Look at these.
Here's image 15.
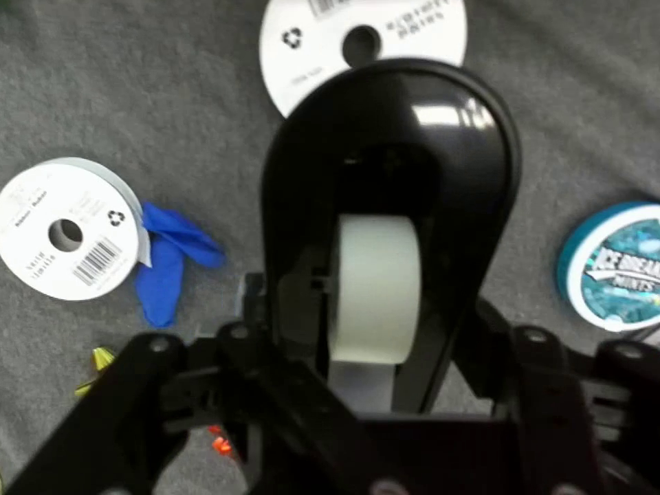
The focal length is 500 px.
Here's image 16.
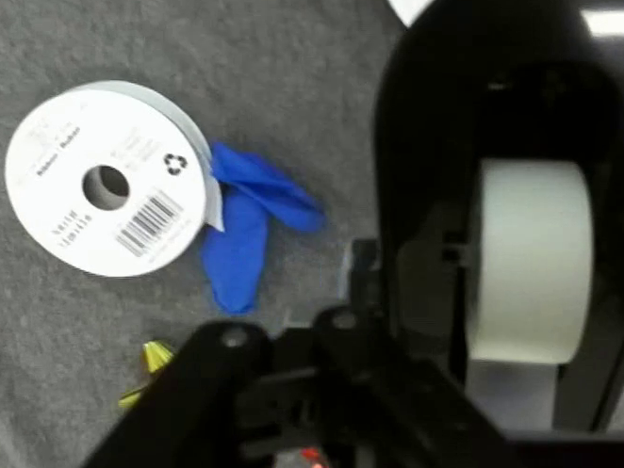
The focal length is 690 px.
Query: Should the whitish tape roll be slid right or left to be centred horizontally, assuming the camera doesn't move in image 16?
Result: Right.
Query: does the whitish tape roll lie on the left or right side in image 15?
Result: Left.
